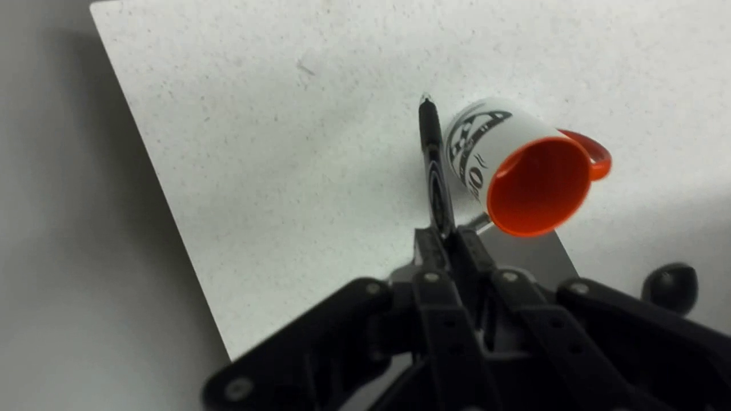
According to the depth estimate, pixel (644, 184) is 45 cm from the camera.
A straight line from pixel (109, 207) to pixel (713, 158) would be 62 cm long.
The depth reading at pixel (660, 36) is 37 cm.
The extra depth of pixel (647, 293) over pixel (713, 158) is 7 cm.
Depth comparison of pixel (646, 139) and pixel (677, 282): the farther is pixel (677, 282).
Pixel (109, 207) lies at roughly 40 cm from the camera.
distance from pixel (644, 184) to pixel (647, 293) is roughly 16 cm
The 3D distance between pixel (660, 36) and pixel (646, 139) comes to 10 cm.
